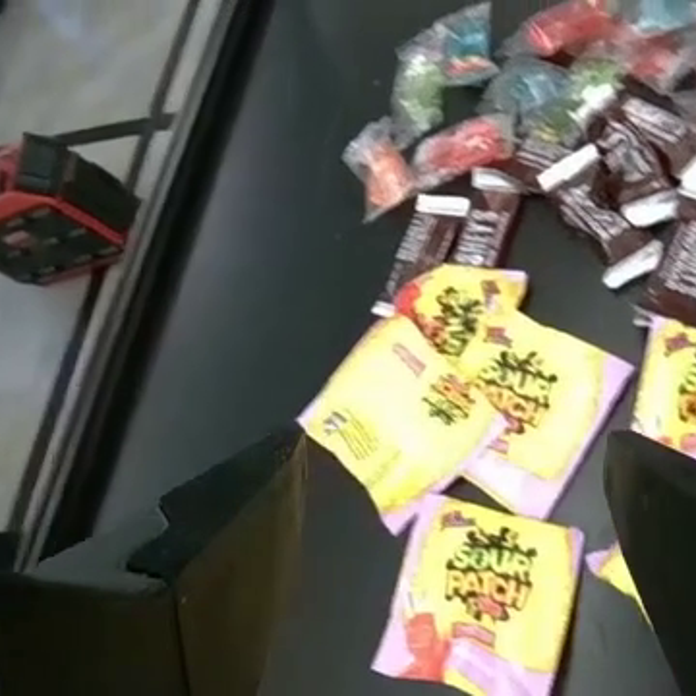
Prompt: Rotate the picture so its left edge becomes the top. Is the yellow packet seen at (551, 379) now below or above the candy seen at (376, 161)?
Response: below

Prompt: Seen from the camera, to align the gripper with the yellow packet seen at (551, 379), should I move the gripper right or left?
Response: right

